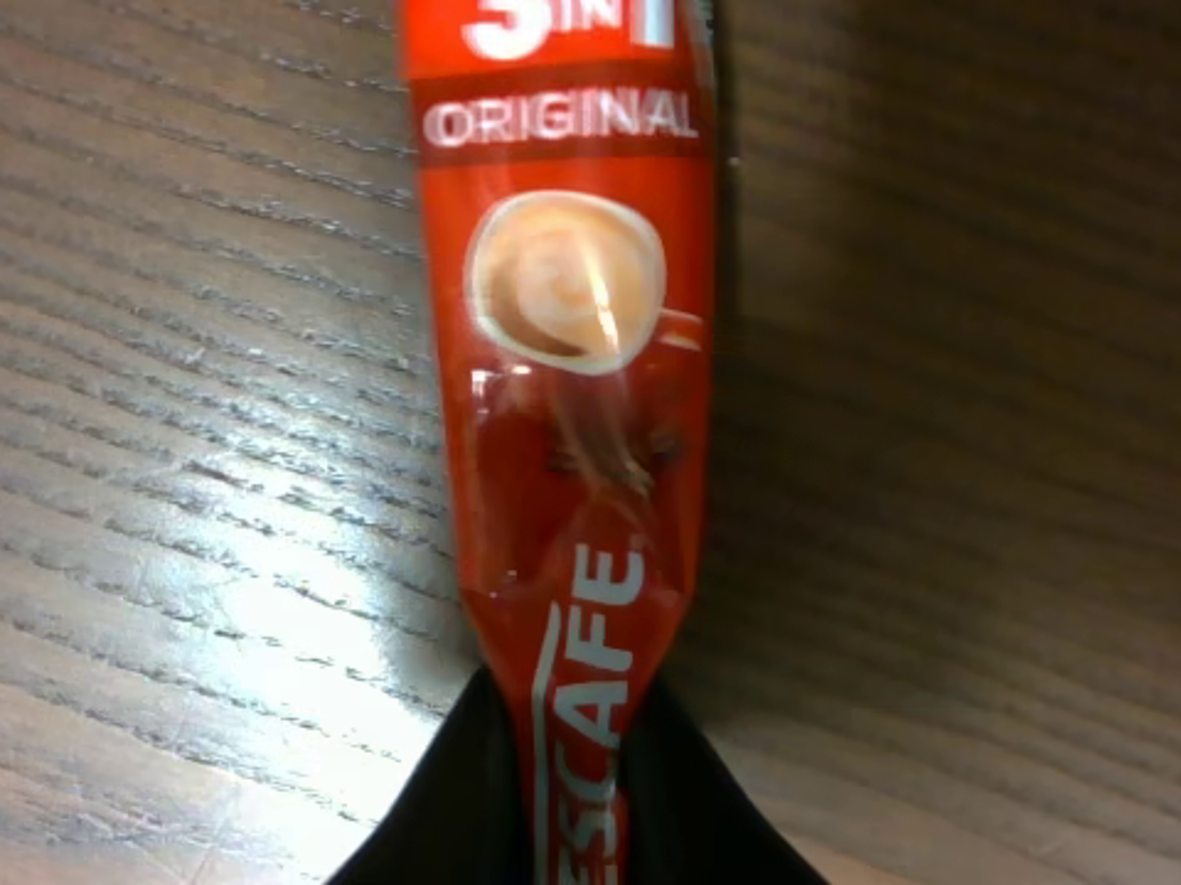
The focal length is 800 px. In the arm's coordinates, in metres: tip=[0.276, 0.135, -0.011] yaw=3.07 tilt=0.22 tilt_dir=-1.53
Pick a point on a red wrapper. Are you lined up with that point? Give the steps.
Red wrapper: pixel (564, 89)
Going straight down, the gripper lands at: (547, 731)
Offset right in the image ≈ 0.002 m
Offset up in the image ≈ 0.069 m
Image right, in the arm's axes = (cos(yaw), sin(yaw)) = (cos(3.07), sin(3.07)) = (-0.997, 0.072)
Image up, in the arm's axes = (-sin(yaw), cos(yaw)) = (-0.072, -0.997)
Move = offset right × image right + offset up × image up = 0.002 × (-0.997, 0.072) + 0.069 × (-0.072, -0.997) = (-0.007, -0.069) m
Target = tip + move = (0.276, 0.135) + (-0.007, -0.069) = (0.269, 0.066) m
Distance to move = √((-0.007)² + (-0.069)²) = 0.069 m
Lined up (within 0.02 m)? 0.069 ≥ 0.02, so no
